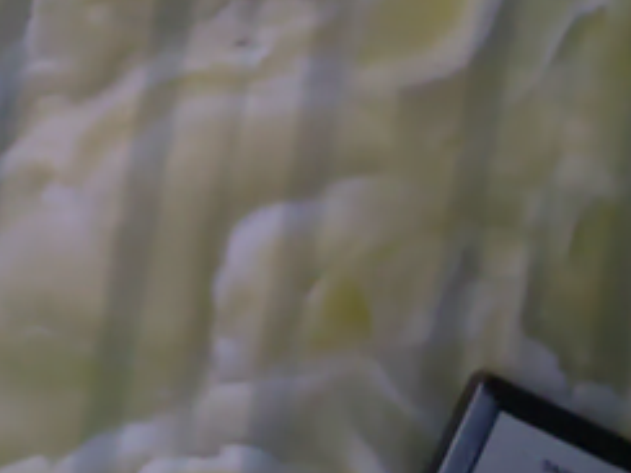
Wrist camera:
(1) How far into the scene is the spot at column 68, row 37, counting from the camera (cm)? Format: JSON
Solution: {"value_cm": 28.7}
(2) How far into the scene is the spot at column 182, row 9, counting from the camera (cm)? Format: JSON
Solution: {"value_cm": 28.8}
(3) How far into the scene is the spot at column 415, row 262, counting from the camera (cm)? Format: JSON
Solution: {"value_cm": 28.7}
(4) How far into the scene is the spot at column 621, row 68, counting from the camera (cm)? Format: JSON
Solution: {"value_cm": 29.0}
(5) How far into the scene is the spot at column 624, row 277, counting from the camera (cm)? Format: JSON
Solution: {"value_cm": 28.9}
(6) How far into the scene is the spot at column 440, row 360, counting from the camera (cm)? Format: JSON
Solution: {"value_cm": 28.7}
